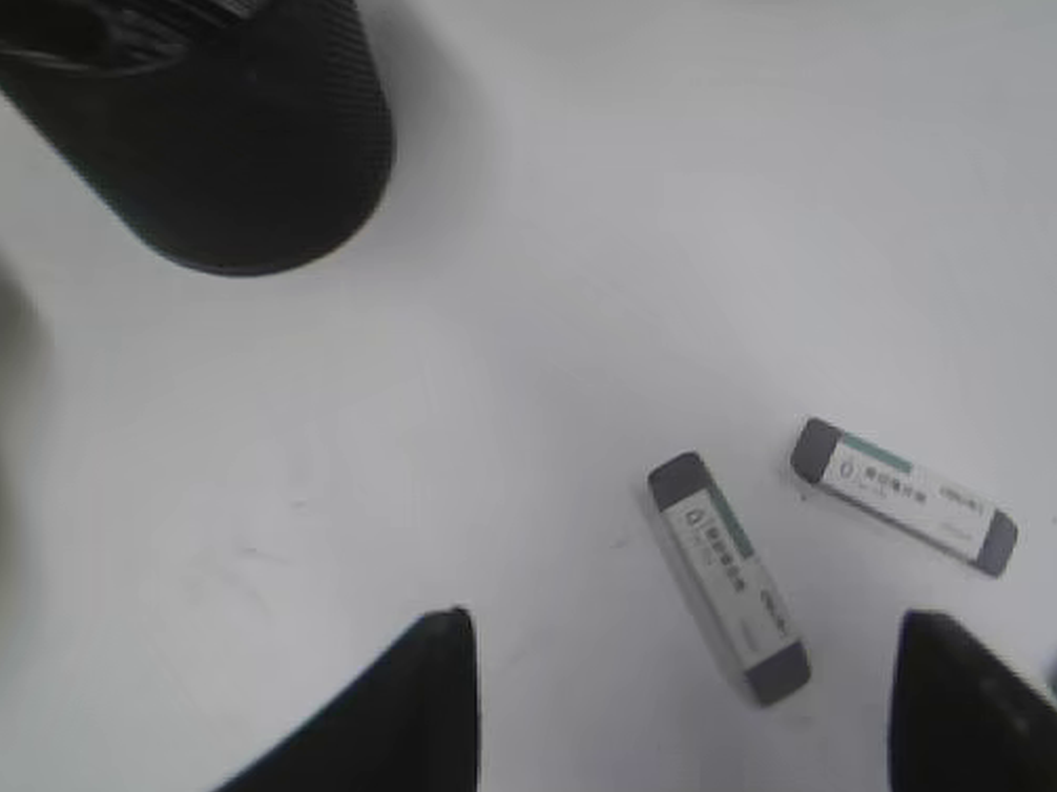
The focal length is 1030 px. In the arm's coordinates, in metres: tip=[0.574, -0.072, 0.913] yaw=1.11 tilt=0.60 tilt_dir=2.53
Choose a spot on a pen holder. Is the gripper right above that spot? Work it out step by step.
Pen holder: pixel (209, 112)
Where the gripper would land: (612, 673)
Gap right in the image ≈ -0.087 m
Gap up in the image ≈ 0.112 m
Image right, in the arm's axes = (cos(yaw), sin(yaw)) = (cos(1.11), sin(1.11)) = (0.445, 0.896)
Image up, in the arm's axes = (-sin(yaw), cos(yaw)) = (-0.896, 0.445)
Move = gap right × image right + gap up × image up = -0.087 × (0.445, 0.896) + 0.112 × (-0.896, 0.445) = (-0.139, -0.028) m
Target = tip + move = (0.574, -0.072) + (-0.139, -0.028) = (0.435, -0.100) m
Length of the move = √((-0.139)² + (-0.028)²) = 0.142 m
Lined up (within 0.02 m)? 0.142 ≥ 0.02, so no
